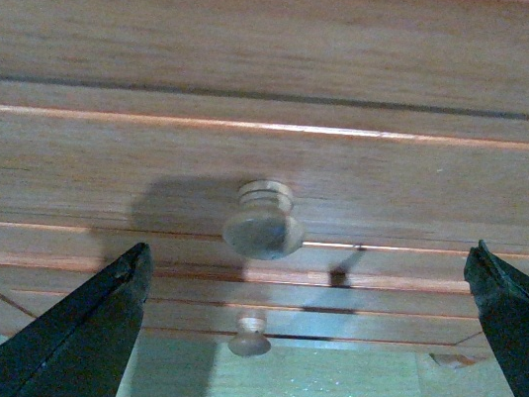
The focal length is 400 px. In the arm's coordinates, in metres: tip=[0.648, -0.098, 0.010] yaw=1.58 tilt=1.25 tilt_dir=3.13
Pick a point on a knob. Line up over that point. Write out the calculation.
Knob: at (263, 225)
Going straight down, the gripper lands at: (307, 261)
Error right in the picture ~ -0.012 m
Error up in the picture ~ 0.004 m
Picture right, in the arm's axes = (cos(yaw), sin(yaw)) = (cos(1.58), sin(1.58)) = (-0.009, 1.000)
Picture up, in the arm's axes = (-sin(yaw), cos(yaw)) = (-1.000, -0.009)
Move = error right * picture right + error up * picture up = -0.012 * (-0.009, 1.000) + 0.004 * (-1.000, -0.009) = (-0.004, -0.012) m
New position = tip + move = (0.648, -0.098) + (-0.004, -0.012) = (0.644, -0.110) m
Length of the move = sqrt((-0.004)**2 + (-0.012)**2) = 0.013 m
Lined up before moving (within 0.02 m)? 0.013 < 0.02, so yes
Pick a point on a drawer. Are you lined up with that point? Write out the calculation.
Drawer: at (431, 162)
Going straight down, the gripper lands at: (307, 261)
Error right in the picture ~ 0.025 m
Error up in the picture ~ 0.012 m
Picture right, in the arm's axes = (cos(yaw), sin(yaw)) = (cos(1.58), sin(1.58)) = (-0.009, 1.000)
Picture up, in the arm's axes = (-sin(yaw), cos(yaw)) = (-1.000, -0.009)
Move = error right * picture right + error up * picture up = 0.025 * (-0.009, 1.000) + 0.012 * (-1.000, -0.009) = (-0.012, 0.025) m
New position = tip + move = (0.648, -0.098) + (-0.012, 0.025) = (0.636, -0.073) m
Length of the move = sqrt((-0.012)**2 + 0.025**2) = 0.028 m
Lined up (within 0.02 m)? 0.028 >= 0.02, so no
